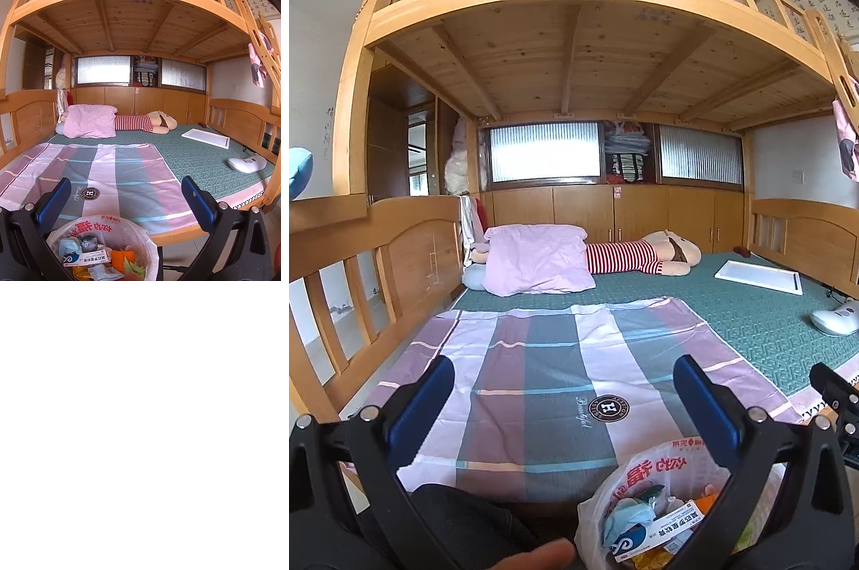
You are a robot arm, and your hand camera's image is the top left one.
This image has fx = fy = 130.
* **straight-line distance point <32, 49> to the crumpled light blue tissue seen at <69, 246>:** 125.5 in
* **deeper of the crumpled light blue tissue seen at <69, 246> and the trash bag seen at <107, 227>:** the trash bag
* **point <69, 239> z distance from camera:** 9.3 in
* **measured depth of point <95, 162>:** 28.5 in
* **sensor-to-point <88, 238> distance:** 10.8 in
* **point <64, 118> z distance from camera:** 47.7 in
